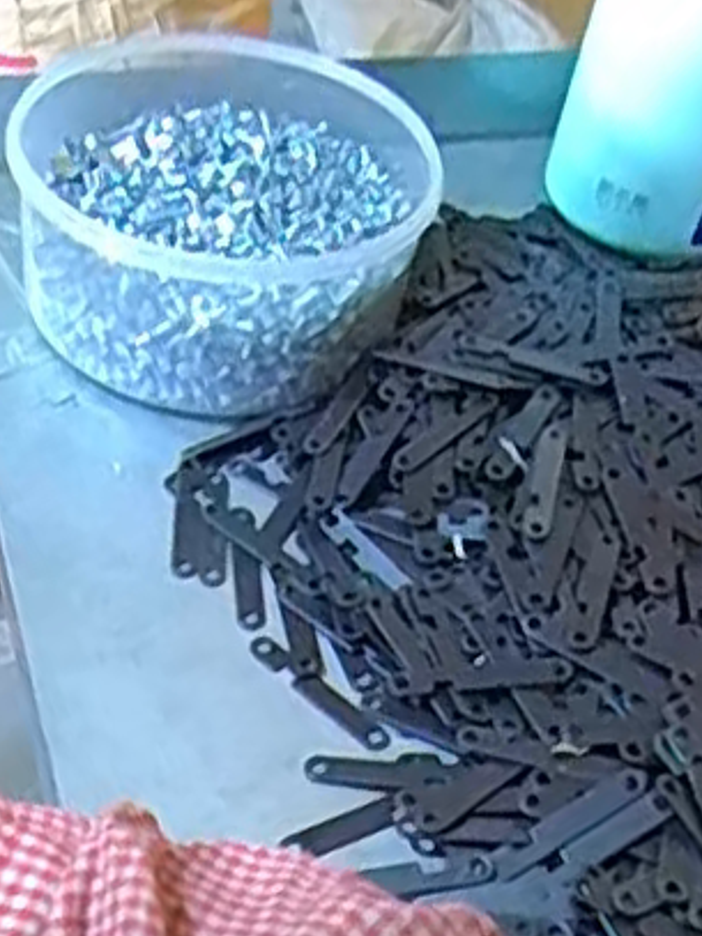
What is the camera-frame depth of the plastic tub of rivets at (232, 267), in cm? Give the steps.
Edge pixels: (10, 177), (445, 177)
Real size across the view ≈ 16.3 cm
Apparent size = 445 - 10 = 435 px
Focal length ≈ 1370 px
Distance = focal length · real size / apparent size = 1370 · 16.3 / 435 = 51.3 cm
